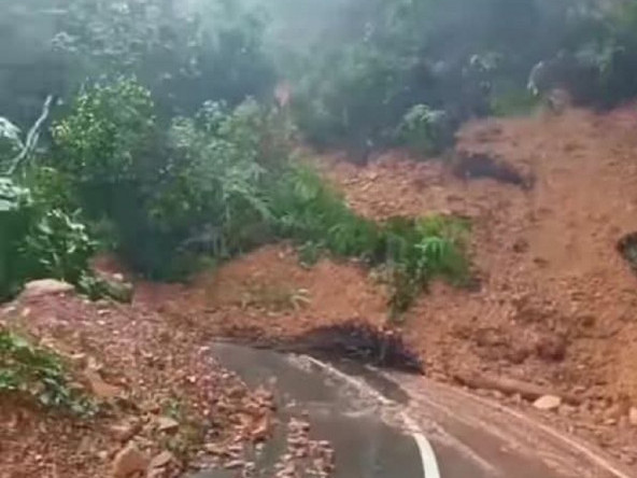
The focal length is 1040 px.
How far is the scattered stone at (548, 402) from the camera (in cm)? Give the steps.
Edge pixels: (532, 403), (561, 403)
True span ~ 29.7 cm
Span in pixels = 561 - 532 = 29 px
Depth = focal length * true span / span in pixels = 1040 * 29.7 / 29 = 1065.1 cm
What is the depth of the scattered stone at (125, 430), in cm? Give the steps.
Edge pixels: (112, 434), (141, 422)
True span ~ 21.8 cm
Span in pixels = sqrt((141 - 112)**2 + (434 - 422)**2) = 31 px
Depth = focal length * true span / span in pixels = 1040 * 21.8 / 31 = 731.4 cm
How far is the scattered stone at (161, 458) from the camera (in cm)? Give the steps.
Edge pixels: (149, 467), (171, 453)
True span ~ 17.6 cm
Span in pixels = sqrt((171 - 149)**2 + (467 - 453)**2) = 26 px
Depth = focal length * true span / span in pixels = 1040 * 17.6 / 26 = 704.0 cm
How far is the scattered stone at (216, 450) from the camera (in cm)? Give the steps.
Edge pixels: (204, 446), (225, 451)
True span ~ 16.2 cm
Span in pixels = sqrt((225 - 204)**2 + (451 - 446)**2) = 22 px
Depth = focal length * true span / span in pixels = 1040 * 16.2 / 22 = 765.8 cm
